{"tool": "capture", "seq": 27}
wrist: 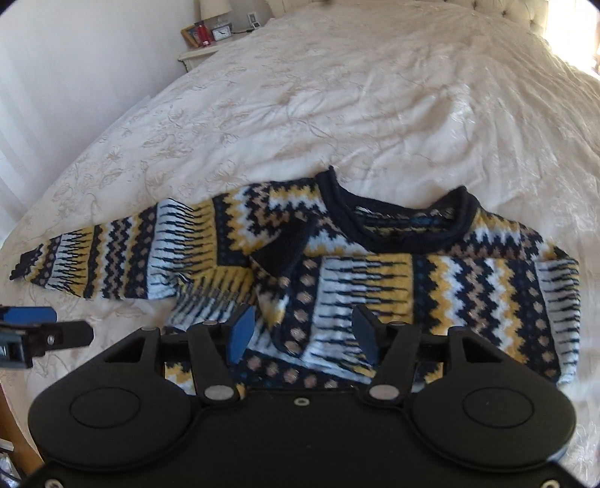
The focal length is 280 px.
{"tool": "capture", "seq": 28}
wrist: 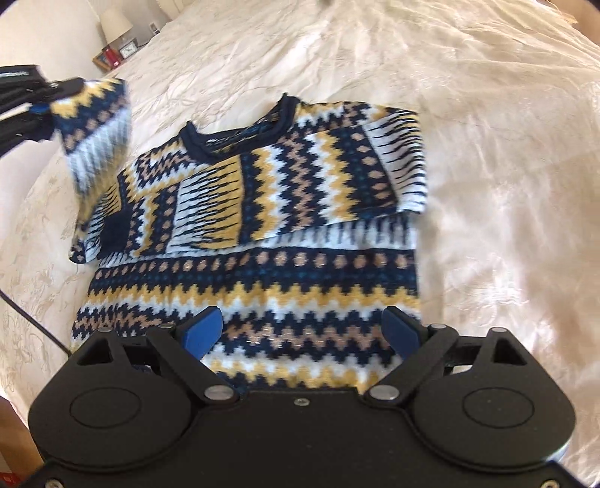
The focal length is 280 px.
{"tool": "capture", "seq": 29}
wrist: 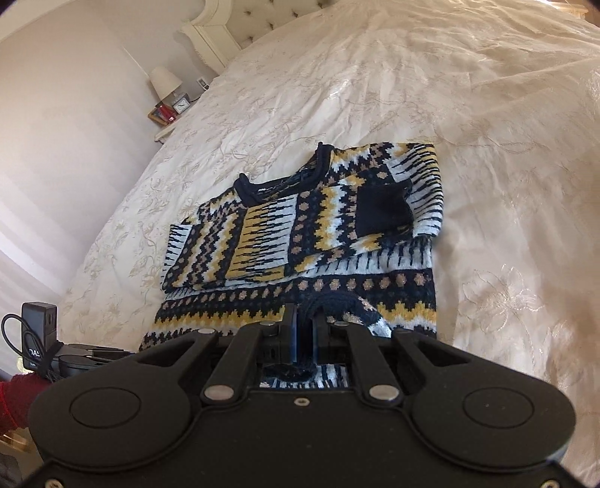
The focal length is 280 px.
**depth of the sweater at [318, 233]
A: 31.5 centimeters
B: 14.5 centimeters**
A: 31.5 centimeters

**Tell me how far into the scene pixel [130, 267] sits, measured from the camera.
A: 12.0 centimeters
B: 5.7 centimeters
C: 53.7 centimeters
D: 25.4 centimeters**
C: 53.7 centimeters

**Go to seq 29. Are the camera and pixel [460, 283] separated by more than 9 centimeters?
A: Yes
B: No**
A: Yes

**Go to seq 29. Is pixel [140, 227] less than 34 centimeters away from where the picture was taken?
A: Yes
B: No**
B: No

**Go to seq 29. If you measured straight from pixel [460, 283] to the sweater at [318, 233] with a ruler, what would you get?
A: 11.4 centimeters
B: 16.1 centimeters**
B: 16.1 centimeters

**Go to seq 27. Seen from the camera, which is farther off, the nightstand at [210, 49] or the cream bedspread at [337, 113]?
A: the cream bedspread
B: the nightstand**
B: the nightstand

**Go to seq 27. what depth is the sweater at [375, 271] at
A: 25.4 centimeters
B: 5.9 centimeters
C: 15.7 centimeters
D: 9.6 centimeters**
A: 25.4 centimeters

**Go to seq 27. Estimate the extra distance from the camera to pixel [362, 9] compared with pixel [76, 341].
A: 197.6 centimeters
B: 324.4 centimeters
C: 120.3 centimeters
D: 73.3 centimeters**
D: 73.3 centimeters

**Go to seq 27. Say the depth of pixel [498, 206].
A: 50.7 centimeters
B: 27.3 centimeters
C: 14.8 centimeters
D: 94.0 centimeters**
B: 27.3 centimeters

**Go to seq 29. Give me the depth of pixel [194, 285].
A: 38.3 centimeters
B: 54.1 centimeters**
A: 38.3 centimeters

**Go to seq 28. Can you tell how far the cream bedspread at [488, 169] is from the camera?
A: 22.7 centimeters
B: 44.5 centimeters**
A: 22.7 centimeters

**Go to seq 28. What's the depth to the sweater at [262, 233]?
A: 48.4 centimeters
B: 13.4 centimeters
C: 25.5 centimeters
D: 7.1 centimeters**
C: 25.5 centimeters

